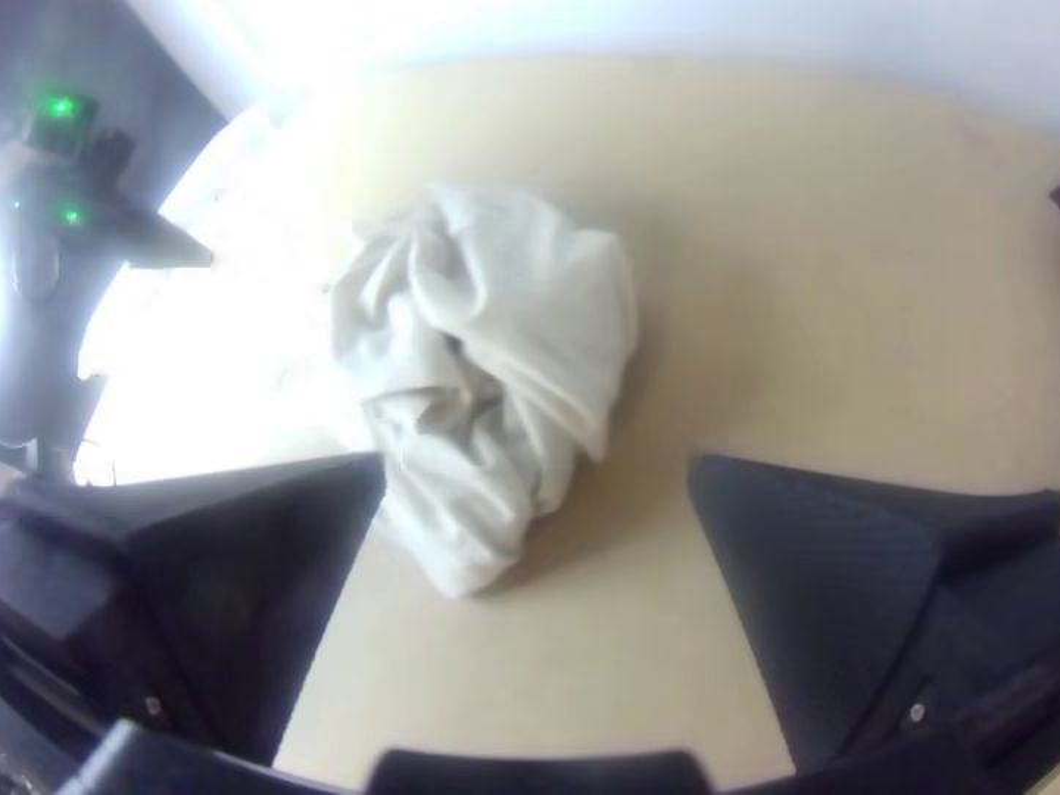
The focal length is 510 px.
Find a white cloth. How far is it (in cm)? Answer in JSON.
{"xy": [483, 312], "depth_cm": 22.9}
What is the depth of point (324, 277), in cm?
43.8
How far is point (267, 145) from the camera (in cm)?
68.7
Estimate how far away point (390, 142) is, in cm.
52.1
